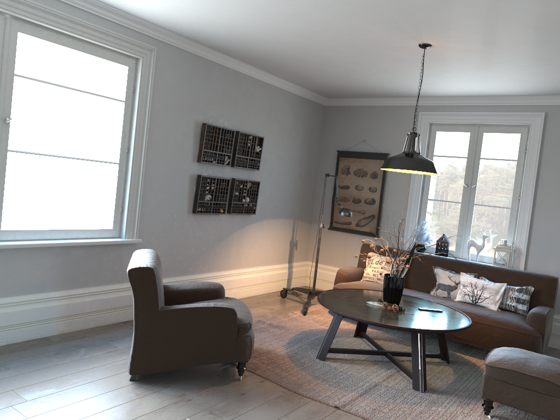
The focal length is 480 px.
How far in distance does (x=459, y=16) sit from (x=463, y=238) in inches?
127

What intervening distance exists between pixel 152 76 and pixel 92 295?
204 centimetres

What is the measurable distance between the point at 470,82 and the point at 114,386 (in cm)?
447

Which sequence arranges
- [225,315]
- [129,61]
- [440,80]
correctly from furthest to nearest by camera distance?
[440,80], [129,61], [225,315]

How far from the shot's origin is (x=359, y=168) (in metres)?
6.69

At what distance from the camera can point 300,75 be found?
5730 millimetres

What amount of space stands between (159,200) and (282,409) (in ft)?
8.07

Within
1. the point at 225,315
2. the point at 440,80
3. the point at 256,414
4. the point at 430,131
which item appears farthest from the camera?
the point at 430,131

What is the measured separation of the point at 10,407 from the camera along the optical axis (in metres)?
2.76

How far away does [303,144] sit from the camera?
22.1 ft

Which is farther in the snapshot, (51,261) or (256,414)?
(51,261)

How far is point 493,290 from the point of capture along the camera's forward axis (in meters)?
4.84

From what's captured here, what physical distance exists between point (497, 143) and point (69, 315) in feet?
16.2

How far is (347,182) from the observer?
267 inches

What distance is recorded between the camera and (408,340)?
16.1ft

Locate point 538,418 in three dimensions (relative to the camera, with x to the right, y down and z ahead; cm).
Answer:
(180, 148, 338)

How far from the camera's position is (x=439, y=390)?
145 inches

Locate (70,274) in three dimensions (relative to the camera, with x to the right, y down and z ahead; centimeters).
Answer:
(-176, 57, 408)

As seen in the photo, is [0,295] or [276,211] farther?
[276,211]

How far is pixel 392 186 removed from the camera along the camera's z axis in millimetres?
6443

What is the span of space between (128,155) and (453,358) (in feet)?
11.6

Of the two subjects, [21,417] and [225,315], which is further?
[225,315]

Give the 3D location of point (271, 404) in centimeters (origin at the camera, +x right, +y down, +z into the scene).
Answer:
(-6, 129, 316)
